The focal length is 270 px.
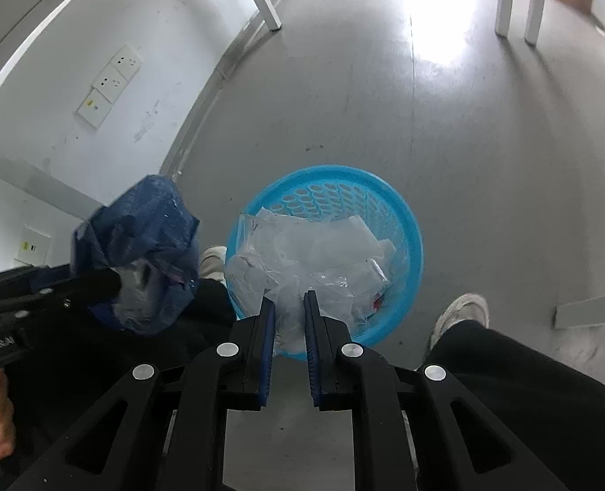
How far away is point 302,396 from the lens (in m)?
0.525

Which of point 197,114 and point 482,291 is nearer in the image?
point 482,291

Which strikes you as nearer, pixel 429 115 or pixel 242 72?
pixel 429 115

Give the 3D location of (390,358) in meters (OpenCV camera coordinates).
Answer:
(0.181, 0.231, 0.503)

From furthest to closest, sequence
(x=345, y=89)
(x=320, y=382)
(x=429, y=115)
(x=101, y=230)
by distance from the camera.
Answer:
(x=345, y=89)
(x=429, y=115)
(x=101, y=230)
(x=320, y=382)

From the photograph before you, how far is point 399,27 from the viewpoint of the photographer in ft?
2.489

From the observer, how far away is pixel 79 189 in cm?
50.6

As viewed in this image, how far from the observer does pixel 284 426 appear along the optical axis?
51.0 centimetres

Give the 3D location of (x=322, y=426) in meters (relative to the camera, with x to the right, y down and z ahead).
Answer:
(0.048, 0.389, 0.492)

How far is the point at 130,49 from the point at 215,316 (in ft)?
2.471

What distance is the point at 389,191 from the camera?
342mm

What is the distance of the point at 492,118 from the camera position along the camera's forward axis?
0.566m

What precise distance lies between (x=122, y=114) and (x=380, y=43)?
0.884 meters

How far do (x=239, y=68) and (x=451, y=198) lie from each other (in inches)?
36.27

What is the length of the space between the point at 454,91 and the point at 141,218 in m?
0.855

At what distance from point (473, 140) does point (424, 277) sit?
0.391 meters

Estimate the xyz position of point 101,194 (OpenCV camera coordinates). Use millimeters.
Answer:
(-535, -132, 574)

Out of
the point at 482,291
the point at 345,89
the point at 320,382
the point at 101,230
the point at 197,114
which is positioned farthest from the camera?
the point at 197,114

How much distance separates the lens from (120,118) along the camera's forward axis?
56.3cm

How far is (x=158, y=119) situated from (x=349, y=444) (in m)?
1.006

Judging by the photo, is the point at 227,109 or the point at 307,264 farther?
the point at 227,109

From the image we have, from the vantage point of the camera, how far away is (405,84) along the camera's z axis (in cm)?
67.5

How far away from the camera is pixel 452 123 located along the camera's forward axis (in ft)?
1.967
